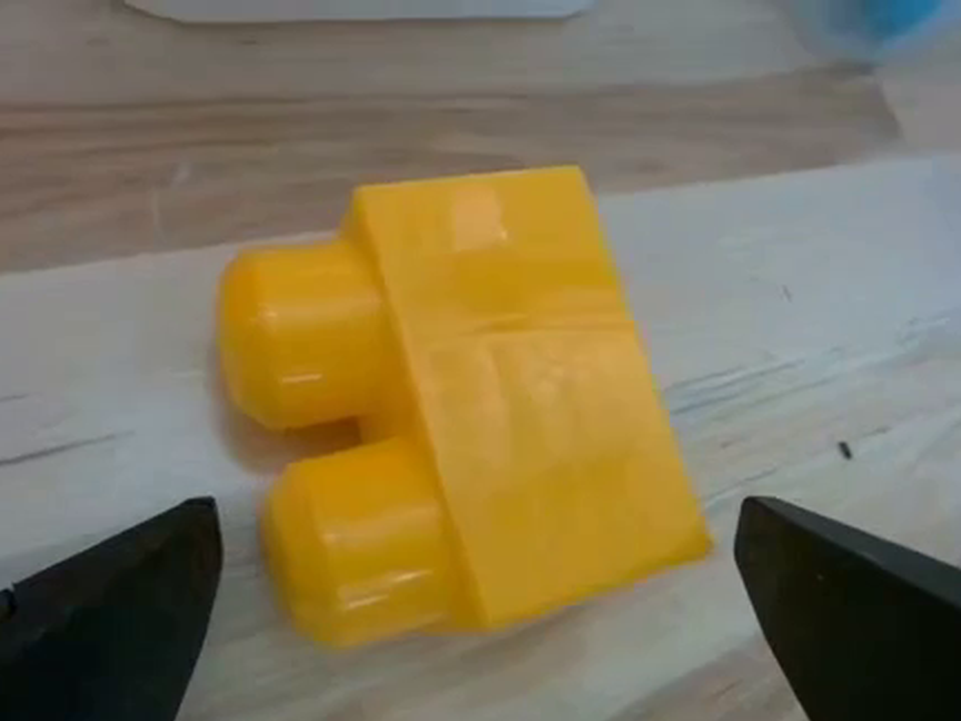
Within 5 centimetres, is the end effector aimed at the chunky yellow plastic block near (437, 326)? yes
